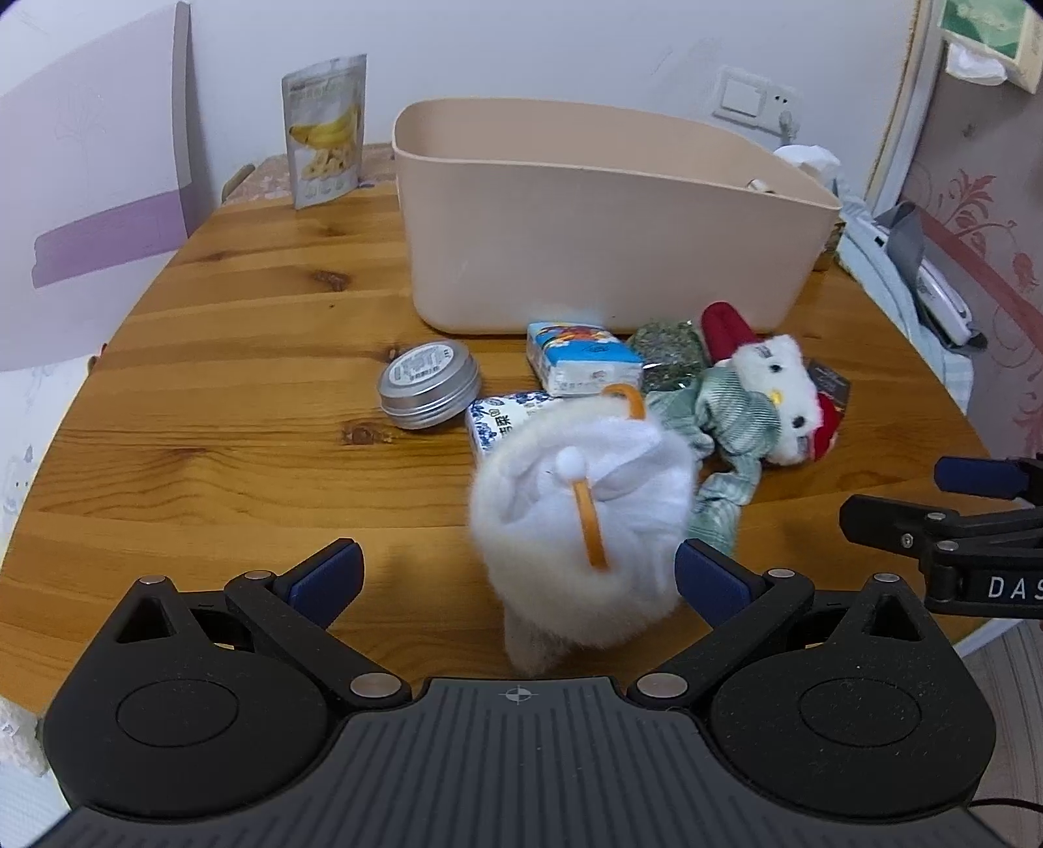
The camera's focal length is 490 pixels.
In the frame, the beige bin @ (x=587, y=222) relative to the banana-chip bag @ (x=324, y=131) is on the right.
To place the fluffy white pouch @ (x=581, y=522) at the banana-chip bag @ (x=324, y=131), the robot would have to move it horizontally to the left in the image.
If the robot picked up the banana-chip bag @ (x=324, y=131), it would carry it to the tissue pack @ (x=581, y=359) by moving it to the right in the frame.
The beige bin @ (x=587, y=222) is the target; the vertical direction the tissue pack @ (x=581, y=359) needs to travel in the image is up.
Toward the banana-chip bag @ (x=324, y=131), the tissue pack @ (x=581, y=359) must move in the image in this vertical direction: up.
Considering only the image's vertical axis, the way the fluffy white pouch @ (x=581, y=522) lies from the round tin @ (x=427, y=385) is down.
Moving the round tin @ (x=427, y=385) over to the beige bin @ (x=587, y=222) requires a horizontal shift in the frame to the right.
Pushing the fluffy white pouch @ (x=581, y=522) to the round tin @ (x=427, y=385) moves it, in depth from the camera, farther
